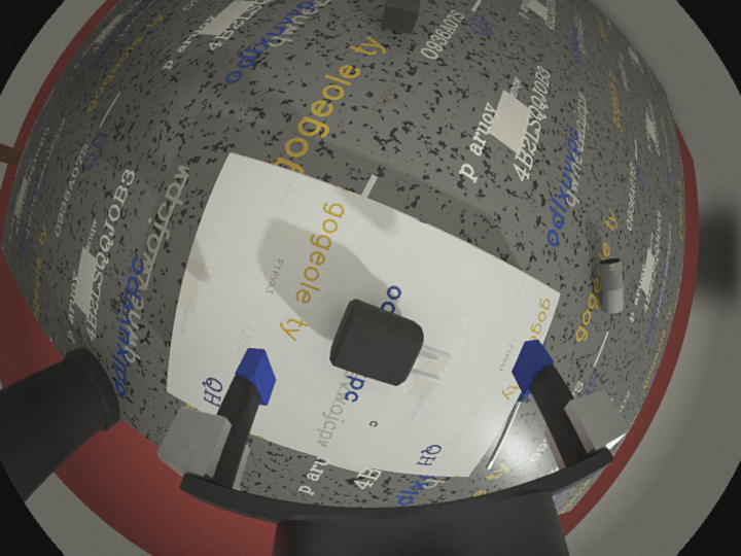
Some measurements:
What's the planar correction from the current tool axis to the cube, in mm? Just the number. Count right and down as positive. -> [+13, -205]
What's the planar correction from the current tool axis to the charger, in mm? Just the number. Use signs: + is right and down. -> [-7, -3]
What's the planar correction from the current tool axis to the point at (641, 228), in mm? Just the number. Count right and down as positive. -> [+345, -42]
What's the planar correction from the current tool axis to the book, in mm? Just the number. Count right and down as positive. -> [-48, -8]
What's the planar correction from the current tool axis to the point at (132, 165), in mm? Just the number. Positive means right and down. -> [-211, -97]
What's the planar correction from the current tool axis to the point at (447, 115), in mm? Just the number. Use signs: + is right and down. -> [+46, -109]
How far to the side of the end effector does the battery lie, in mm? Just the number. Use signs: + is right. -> +218
